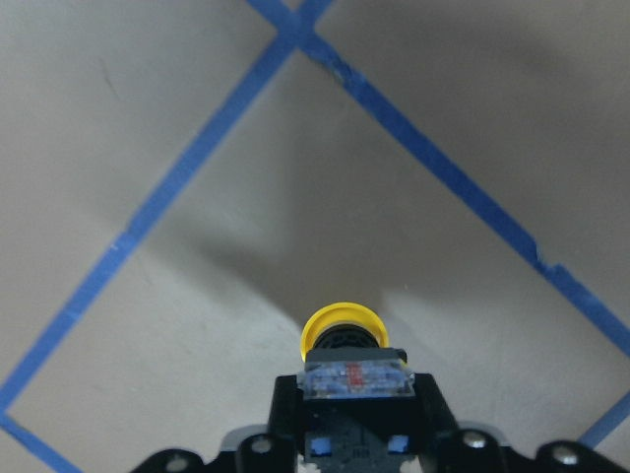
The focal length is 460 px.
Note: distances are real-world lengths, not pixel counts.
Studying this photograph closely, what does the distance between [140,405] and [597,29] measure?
28.3cm

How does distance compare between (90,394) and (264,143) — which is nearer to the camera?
(264,143)

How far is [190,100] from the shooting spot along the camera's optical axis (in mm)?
209

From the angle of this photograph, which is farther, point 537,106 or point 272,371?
point 272,371

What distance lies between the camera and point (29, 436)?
0.24 m

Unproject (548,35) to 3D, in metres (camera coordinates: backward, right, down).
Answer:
(-0.203, 0.103, -0.090)

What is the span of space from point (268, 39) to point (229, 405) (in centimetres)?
17.9

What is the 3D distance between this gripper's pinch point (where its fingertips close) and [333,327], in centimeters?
3.5

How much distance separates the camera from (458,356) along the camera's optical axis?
22.9 cm

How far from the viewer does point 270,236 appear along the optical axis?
22.0 cm

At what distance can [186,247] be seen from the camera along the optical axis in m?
0.22

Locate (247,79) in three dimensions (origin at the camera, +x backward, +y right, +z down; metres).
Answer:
(-0.207, -0.032, -0.072)

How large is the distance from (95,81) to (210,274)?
103 millimetres

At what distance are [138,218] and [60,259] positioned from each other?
0.147 feet

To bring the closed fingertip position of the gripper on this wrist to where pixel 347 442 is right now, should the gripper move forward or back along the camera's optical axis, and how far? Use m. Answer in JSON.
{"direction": "back", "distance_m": 0.027}

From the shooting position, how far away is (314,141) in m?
0.21

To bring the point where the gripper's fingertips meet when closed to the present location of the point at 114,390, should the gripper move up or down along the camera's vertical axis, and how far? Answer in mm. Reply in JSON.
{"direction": "down", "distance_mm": 21}

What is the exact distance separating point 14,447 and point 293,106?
228 millimetres

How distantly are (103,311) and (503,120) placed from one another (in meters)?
0.21

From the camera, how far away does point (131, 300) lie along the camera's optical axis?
0.23 m

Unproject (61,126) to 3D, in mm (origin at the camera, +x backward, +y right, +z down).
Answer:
(-212, -119, -52)

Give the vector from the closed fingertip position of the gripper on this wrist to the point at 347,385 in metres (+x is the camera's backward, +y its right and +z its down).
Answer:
(0.021, -0.003, -0.013)

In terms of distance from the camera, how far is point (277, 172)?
0.704 ft

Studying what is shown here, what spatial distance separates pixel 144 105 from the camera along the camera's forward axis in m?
0.21
